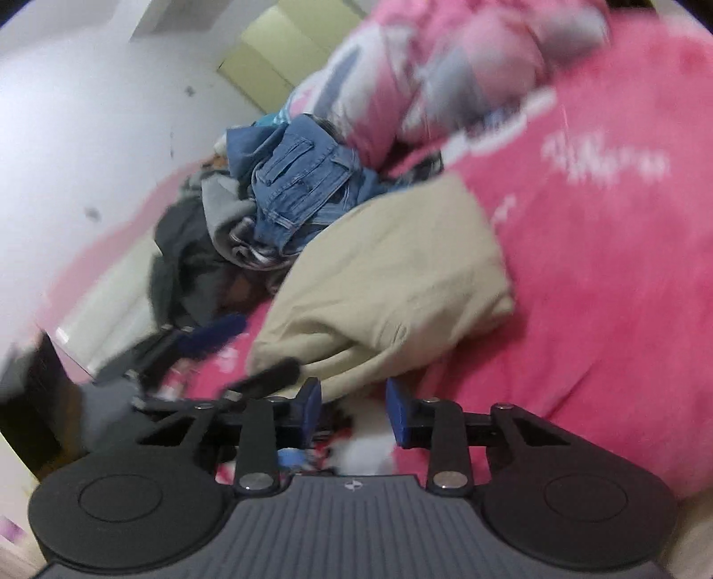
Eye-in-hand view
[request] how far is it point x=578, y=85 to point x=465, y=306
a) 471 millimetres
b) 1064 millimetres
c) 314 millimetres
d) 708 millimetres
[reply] a
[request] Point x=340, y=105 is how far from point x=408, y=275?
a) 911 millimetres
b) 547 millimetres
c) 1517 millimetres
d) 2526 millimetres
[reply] b
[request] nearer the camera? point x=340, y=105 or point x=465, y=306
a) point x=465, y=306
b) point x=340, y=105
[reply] a
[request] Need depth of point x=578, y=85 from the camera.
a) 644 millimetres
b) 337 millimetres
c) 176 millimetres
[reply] b
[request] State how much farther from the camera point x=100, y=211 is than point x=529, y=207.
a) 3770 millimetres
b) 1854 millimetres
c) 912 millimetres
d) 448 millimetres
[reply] c
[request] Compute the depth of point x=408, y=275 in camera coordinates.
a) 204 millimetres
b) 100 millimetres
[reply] a
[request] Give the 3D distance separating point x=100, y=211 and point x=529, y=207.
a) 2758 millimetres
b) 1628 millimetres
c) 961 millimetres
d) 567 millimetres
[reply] b
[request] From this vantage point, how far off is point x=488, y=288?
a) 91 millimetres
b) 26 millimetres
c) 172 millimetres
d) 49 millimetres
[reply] c
